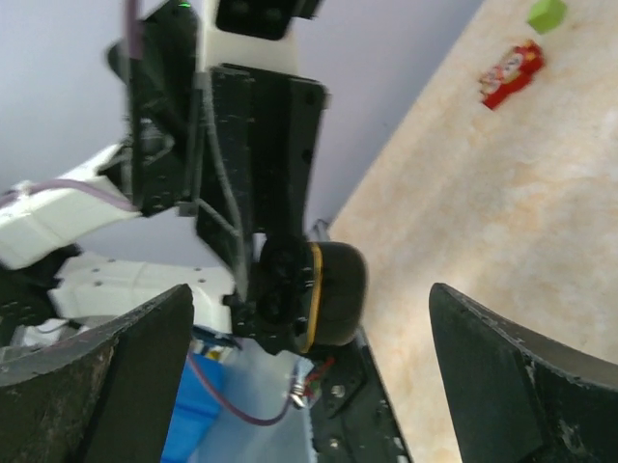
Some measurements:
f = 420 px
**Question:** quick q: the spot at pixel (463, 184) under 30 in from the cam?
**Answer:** yep

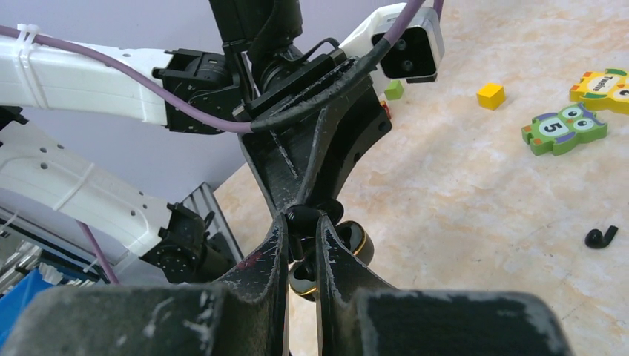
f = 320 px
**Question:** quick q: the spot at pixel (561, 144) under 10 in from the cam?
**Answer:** nope

